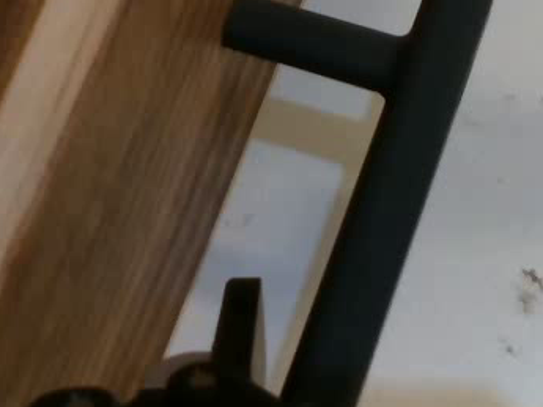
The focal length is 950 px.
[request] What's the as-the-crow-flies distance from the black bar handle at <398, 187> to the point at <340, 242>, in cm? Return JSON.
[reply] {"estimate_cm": 1.7}
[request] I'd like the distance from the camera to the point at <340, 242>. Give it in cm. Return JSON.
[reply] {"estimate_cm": 19.7}
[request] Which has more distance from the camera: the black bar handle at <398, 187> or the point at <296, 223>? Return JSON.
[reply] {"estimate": "point at <296, 223>"}
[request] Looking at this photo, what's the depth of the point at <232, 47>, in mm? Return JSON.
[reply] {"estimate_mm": 222}
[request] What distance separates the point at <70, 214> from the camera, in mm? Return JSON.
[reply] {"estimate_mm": 172}
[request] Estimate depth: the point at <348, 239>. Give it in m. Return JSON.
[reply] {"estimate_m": 0.196}
